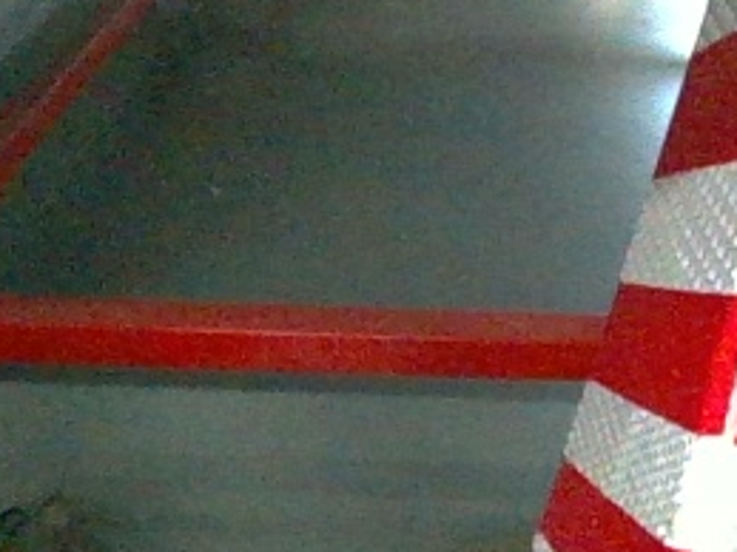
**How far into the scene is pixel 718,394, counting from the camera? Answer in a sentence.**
In this image, the depth of pixel 718,394 is roughly 49.7 cm.

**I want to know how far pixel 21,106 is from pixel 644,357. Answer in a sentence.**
distance from pixel 21,106 to pixel 644,357 is roughly 92.0 cm

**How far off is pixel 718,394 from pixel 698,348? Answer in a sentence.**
The estimated distance from pixel 718,394 to pixel 698,348 is 2.4 cm.

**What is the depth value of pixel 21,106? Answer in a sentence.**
From the lens, pixel 21,106 is about 129.5 cm away.

